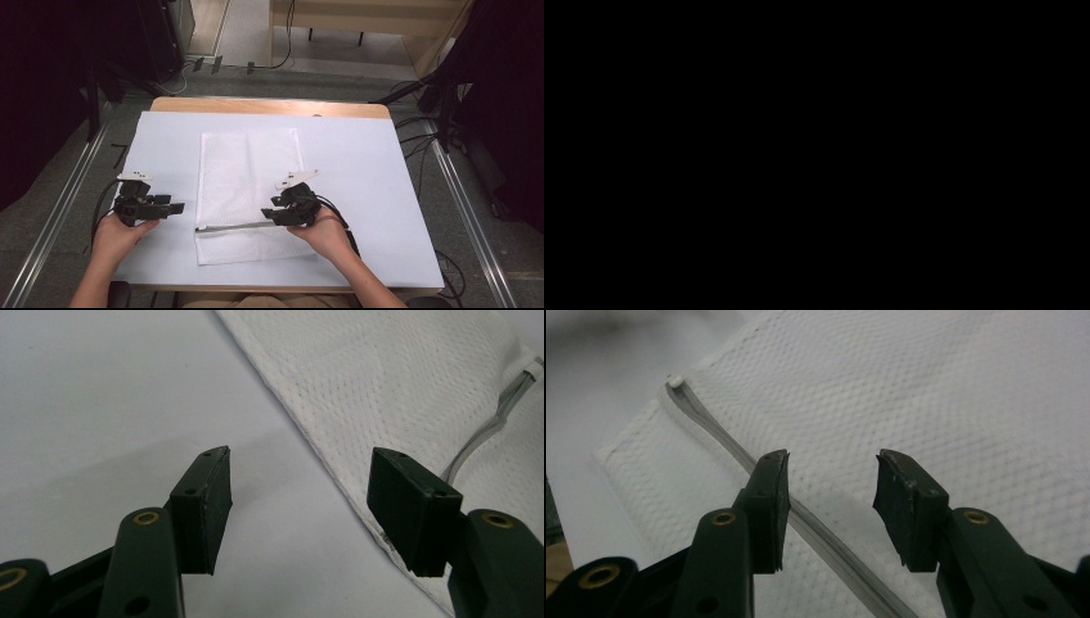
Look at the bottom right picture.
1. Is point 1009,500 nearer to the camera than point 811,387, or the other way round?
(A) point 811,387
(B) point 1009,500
(B)
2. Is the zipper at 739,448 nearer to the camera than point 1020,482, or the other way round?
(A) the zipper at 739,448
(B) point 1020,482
(B)
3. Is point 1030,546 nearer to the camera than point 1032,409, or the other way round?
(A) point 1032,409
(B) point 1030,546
(B)
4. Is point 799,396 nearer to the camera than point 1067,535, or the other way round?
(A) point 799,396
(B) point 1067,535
(B)
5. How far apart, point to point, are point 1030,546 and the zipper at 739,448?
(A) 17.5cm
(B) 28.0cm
(A)
